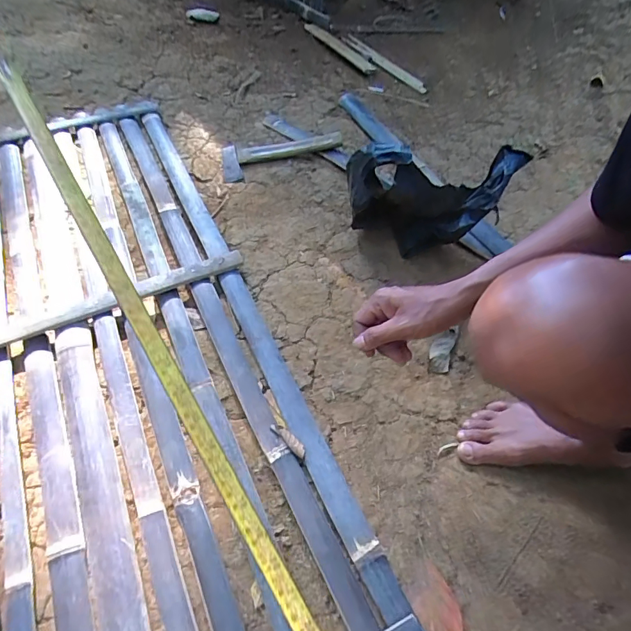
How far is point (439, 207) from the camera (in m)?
0.71
